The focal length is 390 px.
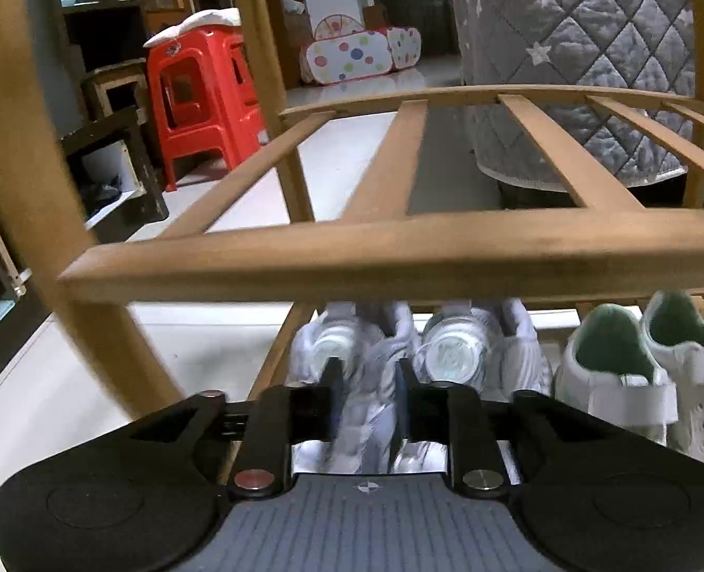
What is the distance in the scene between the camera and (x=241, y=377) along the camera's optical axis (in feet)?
1.273

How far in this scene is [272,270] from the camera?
8.5 cm

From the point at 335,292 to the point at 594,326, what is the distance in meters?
0.205

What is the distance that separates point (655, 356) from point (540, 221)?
19.6 centimetres

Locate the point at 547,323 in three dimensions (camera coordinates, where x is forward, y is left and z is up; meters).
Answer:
(0.363, -0.199, -0.039)

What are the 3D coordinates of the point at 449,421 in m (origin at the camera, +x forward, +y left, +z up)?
(0.081, -0.021, -0.030)

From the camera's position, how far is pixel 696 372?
15.2 cm

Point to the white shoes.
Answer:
[657,380]

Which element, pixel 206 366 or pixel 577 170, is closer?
pixel 577 170

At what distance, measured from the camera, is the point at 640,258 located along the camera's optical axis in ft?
0.207

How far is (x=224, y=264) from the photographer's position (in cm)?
8.9

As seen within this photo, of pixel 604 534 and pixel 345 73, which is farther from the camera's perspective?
pixel 345 73

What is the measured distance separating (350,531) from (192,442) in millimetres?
38

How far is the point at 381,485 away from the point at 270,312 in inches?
16.69

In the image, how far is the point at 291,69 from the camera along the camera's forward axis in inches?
133.37

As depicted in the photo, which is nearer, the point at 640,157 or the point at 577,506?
the point at 577,506

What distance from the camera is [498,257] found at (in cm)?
7.1

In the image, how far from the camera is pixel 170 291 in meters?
0.095
